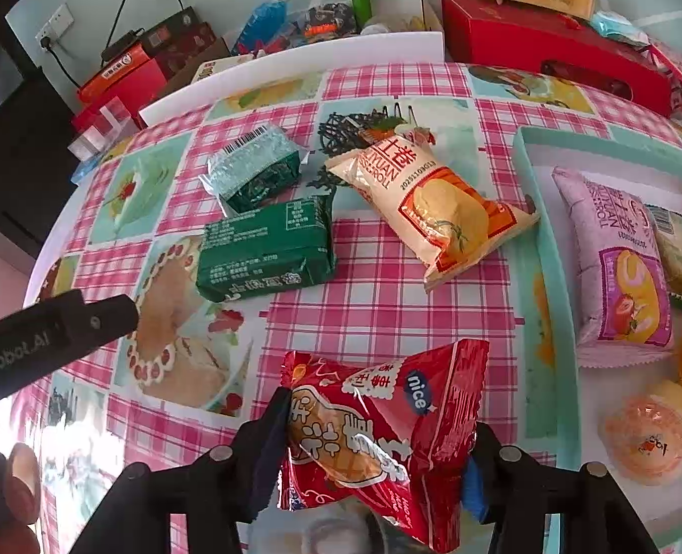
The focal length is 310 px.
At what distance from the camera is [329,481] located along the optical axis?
3.55 inches

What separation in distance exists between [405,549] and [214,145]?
1.032ft

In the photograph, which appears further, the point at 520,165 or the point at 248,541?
the point at 520,165

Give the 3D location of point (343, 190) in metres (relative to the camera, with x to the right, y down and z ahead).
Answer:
(0.001, -0.055, 0.192)

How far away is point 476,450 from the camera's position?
74 millimetres

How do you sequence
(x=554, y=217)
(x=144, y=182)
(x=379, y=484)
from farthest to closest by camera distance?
(x=144, y=182) > (x=554, y=217) > (x=379, y=484)

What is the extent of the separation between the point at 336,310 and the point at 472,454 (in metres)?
0.10

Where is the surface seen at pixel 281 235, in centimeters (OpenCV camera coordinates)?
(-2.9, -2.1, 15.2)

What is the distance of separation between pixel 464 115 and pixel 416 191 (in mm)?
120

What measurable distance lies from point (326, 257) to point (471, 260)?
0.220ft

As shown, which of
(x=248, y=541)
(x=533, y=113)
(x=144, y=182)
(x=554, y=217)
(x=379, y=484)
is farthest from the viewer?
(x=144, y=182)

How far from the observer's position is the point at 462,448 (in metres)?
0.07

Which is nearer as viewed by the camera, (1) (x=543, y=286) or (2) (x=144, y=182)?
(1) (x=543, y=286)

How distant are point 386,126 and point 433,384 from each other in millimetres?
192

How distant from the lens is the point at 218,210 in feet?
0.69

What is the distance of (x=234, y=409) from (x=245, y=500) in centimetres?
8.7

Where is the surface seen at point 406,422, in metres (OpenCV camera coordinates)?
(0.018, 0.040, 0.078)

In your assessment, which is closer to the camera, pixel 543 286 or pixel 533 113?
pixel 543 286

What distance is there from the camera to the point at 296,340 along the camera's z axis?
15.1 cm

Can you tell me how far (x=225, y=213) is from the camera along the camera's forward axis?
181 millimetres

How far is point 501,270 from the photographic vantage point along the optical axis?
0.470 feet

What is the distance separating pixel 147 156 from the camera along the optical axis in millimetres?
271

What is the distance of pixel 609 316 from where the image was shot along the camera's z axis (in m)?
0.09
